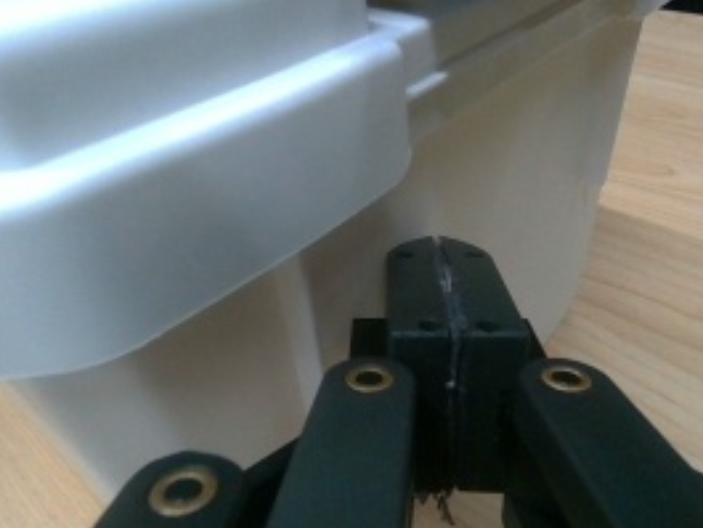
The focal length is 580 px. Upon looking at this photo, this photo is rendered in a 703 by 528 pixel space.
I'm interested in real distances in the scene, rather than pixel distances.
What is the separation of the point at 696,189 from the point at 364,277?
0.777 feet

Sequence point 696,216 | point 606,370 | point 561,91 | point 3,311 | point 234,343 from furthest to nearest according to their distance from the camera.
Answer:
point 696,216 → point 606,370 → point 561,91 → point 234,343 → point 3,311

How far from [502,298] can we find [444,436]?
21 mm

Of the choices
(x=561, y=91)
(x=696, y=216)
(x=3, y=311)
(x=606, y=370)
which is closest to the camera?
(x=3, y=311)

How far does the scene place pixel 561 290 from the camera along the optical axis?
196 millimetres

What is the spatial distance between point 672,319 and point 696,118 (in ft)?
0.565

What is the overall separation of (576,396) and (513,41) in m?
0.057

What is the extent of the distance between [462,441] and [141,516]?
42 millimetres

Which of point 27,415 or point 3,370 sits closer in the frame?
point 3,370

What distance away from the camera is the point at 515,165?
0.129 meters

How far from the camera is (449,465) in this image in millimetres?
79

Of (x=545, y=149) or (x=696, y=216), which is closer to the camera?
(x=545, y=149)

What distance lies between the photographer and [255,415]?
9.0 cm

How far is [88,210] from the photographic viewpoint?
51mm

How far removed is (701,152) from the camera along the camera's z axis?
11.37 inches

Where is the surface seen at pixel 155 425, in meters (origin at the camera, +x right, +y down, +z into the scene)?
(-0.027, 0.022, 0.080)

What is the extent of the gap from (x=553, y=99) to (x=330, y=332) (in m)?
0.082

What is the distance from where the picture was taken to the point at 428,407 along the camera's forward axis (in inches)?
3.04

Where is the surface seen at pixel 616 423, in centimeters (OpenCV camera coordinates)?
(2.9, 1.7, 6.1)

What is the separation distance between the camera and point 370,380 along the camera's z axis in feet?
0.236

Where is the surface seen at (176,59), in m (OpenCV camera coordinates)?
(-0.016, -0.019, 0.054)

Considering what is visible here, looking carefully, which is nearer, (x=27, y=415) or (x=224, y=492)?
(x=224, y=492)

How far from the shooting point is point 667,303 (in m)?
0.210
